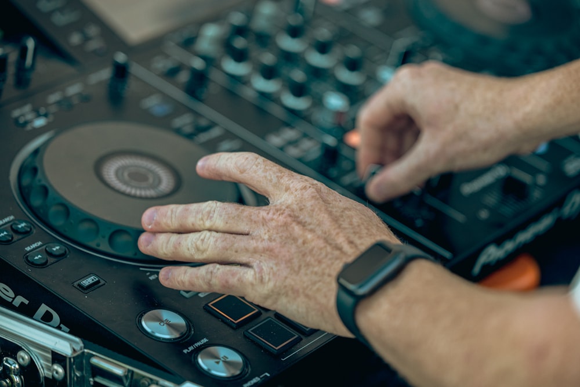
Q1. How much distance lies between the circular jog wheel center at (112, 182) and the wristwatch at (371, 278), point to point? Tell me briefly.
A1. approx 23.5 centimeters

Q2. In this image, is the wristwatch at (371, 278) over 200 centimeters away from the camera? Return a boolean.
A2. false

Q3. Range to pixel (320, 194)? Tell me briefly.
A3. Maybe 85.3 centimeters.

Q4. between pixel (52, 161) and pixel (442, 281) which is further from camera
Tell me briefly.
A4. It's pixel (52, 161).

